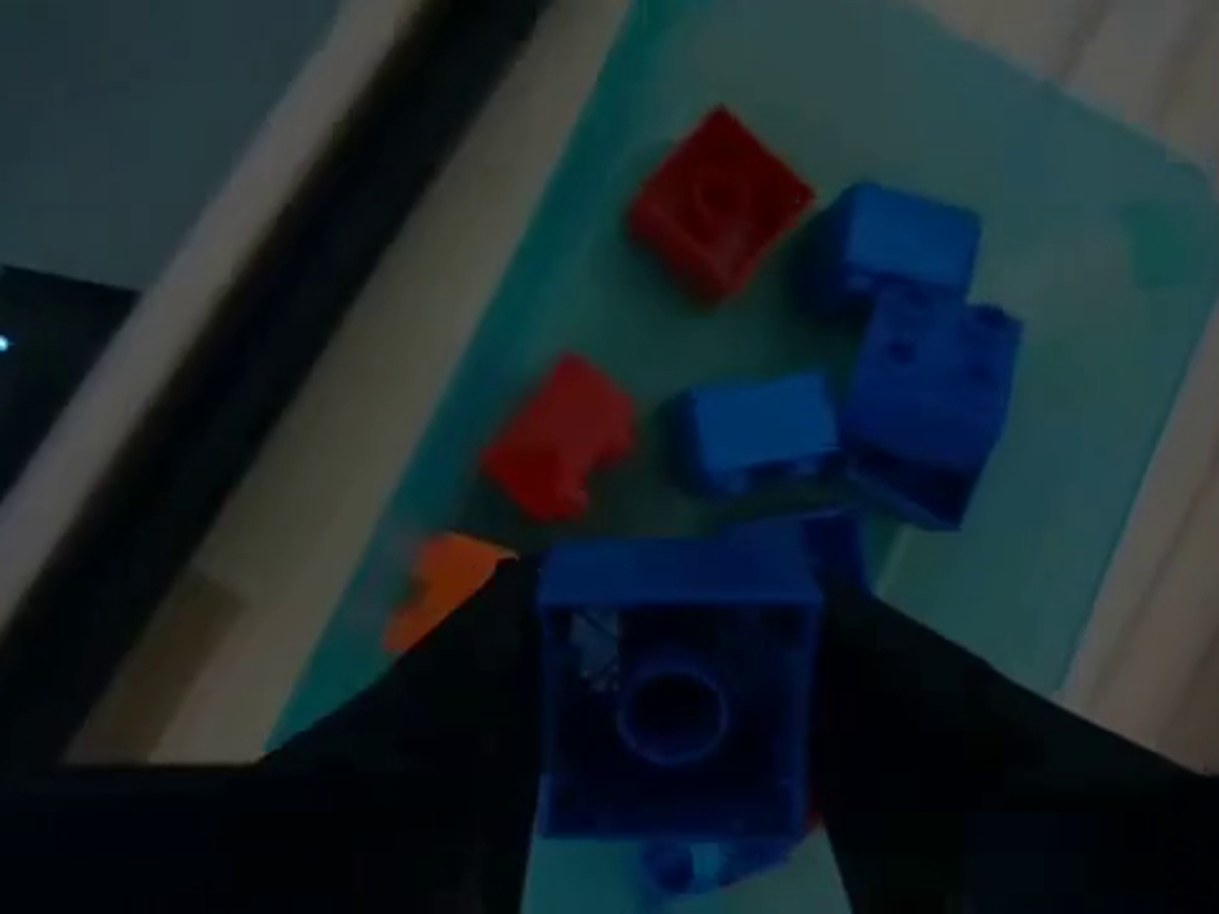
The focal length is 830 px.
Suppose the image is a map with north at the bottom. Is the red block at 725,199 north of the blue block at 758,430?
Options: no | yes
no
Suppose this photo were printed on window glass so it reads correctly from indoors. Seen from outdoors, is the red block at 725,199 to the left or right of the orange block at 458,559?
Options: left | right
left
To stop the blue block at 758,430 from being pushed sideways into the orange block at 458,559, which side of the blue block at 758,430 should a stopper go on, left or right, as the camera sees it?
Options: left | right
left
